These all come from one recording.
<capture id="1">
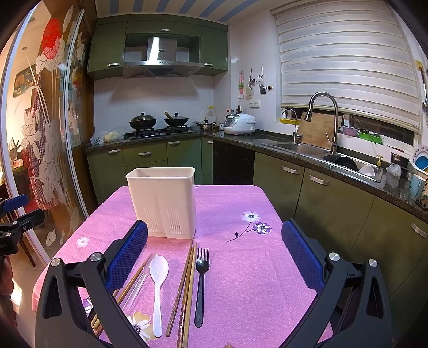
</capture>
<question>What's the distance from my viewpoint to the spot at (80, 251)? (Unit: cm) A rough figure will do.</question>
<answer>28</answer>
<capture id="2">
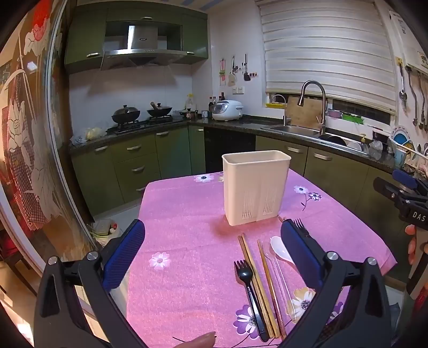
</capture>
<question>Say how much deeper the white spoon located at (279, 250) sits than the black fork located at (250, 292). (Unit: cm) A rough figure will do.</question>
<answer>7</answer>
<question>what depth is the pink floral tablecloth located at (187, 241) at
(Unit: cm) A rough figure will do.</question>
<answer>34</answer>
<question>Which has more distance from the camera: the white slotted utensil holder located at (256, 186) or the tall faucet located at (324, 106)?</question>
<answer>tall faucet</answer>
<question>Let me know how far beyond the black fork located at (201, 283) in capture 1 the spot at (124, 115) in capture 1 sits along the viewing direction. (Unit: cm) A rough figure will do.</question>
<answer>155</answer>
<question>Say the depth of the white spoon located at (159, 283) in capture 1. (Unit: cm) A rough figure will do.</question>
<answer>24</answer>
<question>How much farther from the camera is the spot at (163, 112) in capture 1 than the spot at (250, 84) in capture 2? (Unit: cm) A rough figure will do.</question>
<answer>42</answer>
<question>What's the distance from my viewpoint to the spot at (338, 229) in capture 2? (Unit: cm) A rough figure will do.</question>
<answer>31</answer>
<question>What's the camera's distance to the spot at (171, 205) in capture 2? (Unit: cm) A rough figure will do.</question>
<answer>46</answer>
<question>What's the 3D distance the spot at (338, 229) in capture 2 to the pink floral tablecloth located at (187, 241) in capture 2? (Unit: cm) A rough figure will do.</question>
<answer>38</answer>
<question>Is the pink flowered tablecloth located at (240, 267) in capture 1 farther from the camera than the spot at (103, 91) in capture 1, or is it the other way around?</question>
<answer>spot at (103, 91) in capture 1</answer>
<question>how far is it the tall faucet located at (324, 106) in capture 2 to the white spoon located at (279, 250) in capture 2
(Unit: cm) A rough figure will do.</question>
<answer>125</answer>
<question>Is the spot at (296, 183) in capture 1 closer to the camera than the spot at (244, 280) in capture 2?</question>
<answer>no</answer>
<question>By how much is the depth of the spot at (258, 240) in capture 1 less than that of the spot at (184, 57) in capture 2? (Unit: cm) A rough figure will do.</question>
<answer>131</answer>
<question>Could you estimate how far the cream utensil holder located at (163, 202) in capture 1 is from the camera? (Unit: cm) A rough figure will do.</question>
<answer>33</answer>
